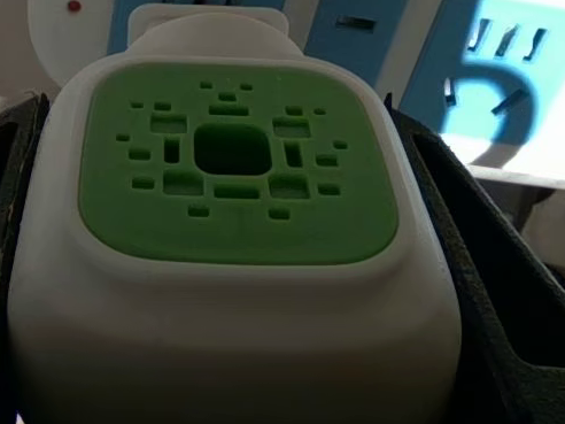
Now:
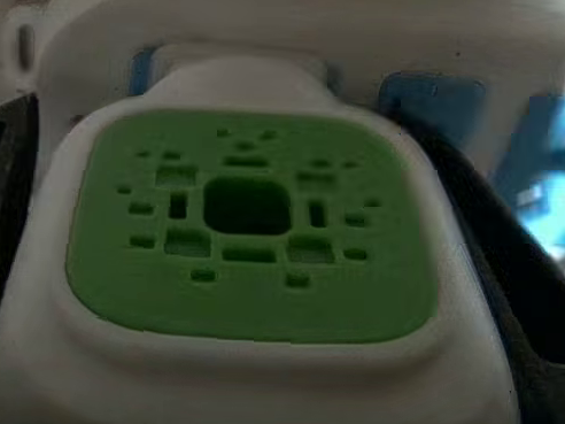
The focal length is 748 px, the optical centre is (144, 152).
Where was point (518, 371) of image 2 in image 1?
on the gripper
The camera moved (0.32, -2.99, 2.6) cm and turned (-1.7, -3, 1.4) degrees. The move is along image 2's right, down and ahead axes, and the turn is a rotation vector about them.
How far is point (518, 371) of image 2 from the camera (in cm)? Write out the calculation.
In image 1: it moves with the camera, so can't triangulate
Estimated depth ≈ 7.7 cm
